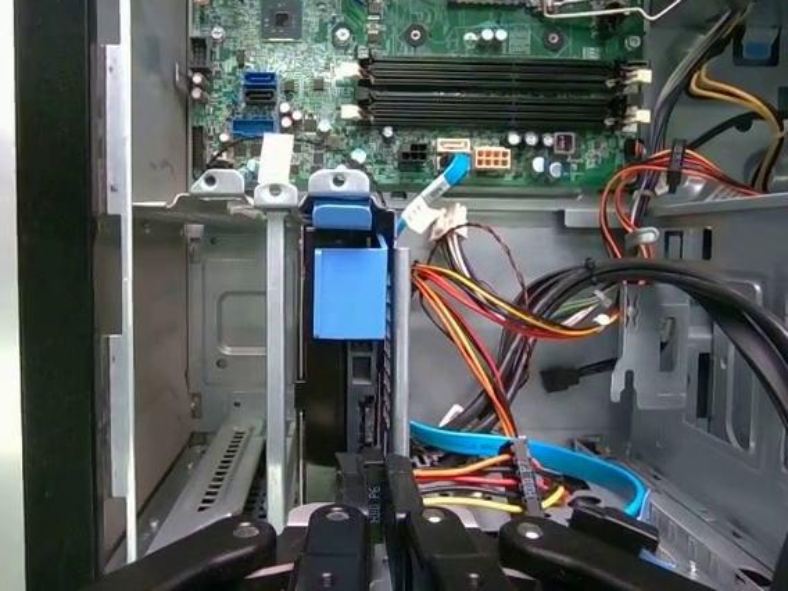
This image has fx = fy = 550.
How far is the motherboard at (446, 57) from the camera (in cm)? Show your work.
True size ≈ 24.5 cm
Endpoints: (190, 57), (641, 57)
Size in the image = 641 - 190 = 451 px
Depth = focal length * true size / size in the image = 550 * 24.5 / 451 = 29.9 cm
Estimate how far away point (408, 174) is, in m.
0.300
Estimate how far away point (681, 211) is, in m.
0.260
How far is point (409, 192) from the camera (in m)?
0.309
